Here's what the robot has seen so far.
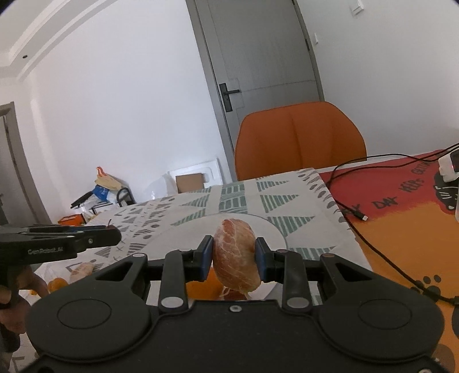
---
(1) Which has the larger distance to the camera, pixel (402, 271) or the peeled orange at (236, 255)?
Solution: pixel (402, 271)
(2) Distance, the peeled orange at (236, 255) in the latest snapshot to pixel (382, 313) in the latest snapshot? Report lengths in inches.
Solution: 3.3
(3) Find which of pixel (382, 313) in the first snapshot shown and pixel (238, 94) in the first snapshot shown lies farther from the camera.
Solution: pixel (238, 94) in the first snapshot shown
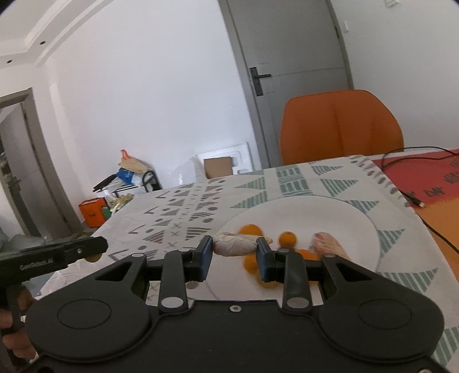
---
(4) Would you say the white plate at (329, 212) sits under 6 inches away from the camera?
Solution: No
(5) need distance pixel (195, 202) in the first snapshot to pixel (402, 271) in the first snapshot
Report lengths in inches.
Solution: 16.8
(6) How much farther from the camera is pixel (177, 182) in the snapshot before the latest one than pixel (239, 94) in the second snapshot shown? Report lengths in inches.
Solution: 9.6
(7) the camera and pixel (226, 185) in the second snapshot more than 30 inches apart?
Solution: No
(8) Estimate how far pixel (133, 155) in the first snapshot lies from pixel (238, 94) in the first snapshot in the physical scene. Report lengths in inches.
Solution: 42.7
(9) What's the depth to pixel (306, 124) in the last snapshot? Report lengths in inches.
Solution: 27.7
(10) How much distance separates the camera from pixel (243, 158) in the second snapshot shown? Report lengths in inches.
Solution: 70.1
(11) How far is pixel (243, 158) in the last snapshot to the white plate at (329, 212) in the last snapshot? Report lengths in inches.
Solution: 60.5
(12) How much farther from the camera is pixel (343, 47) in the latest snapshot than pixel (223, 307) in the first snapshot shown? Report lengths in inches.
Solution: 46.8
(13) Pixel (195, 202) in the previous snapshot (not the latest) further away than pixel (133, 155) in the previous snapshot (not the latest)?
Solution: No
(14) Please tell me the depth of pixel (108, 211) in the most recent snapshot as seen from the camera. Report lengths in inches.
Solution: 79.8
